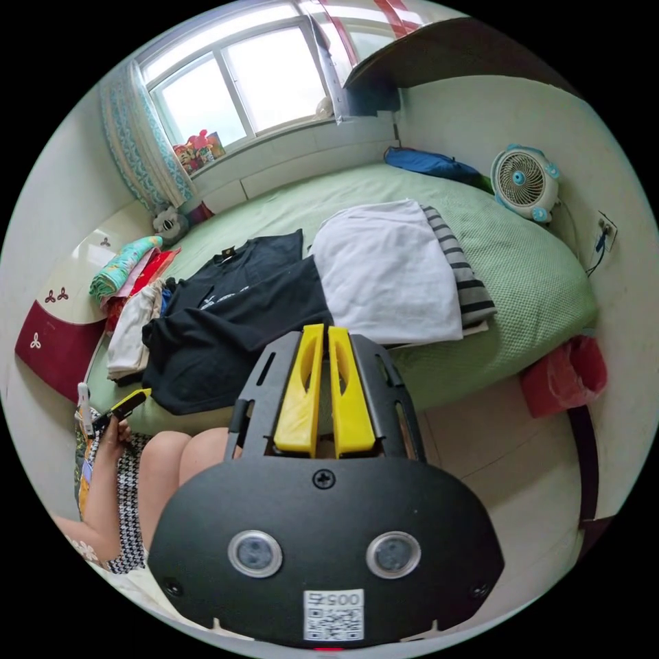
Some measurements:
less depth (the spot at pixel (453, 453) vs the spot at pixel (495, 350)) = spot at pixel (495, 350)
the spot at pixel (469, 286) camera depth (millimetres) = 246
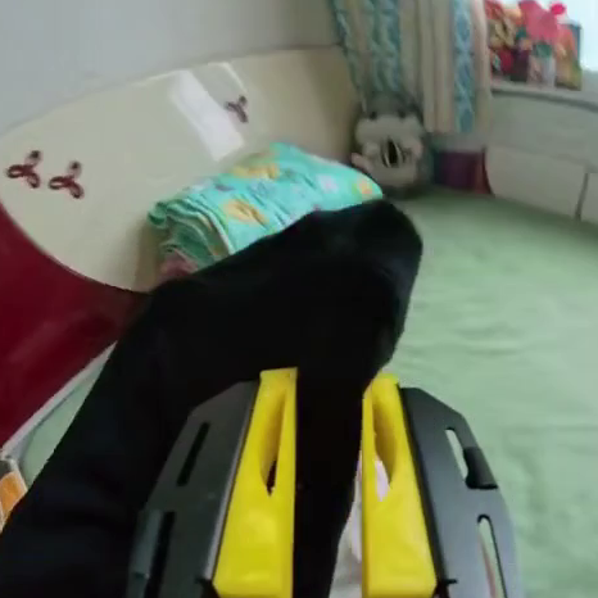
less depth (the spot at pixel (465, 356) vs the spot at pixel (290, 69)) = spot at pixel (465, 356)
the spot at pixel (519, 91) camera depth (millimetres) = 1061
